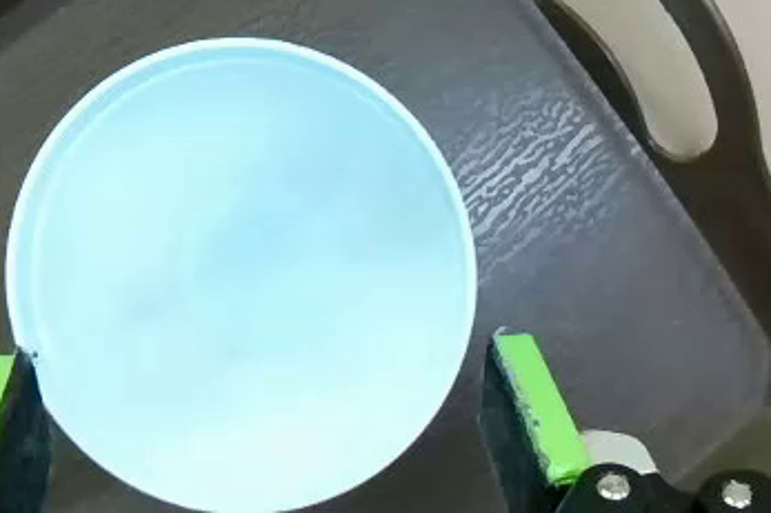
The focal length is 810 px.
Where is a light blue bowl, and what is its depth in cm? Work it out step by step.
Location: (238, 260)
Edge pixels: (7, 277), (474, 277)
Apparent size = 474 − 7 = 467 px
Real size ≈ 11.2 cm
Depth = focal length × real size / apparent size = 810 × 11.2 / 467 = 19.4 cm
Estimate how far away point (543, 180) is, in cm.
23.6
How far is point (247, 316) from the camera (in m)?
0.183
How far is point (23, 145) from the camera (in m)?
0.248
